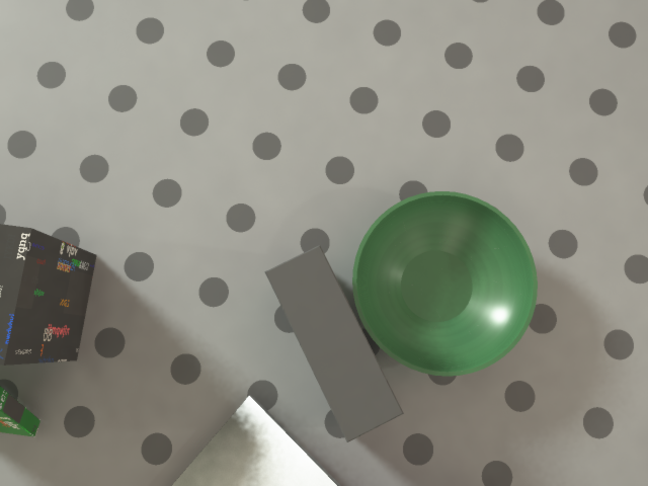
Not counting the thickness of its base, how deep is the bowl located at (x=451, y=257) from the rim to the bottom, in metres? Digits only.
0.032
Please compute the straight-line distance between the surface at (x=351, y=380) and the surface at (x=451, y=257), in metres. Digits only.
0.137
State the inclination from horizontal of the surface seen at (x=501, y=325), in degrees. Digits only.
43
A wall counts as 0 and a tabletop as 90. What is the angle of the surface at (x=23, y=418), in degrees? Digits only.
0
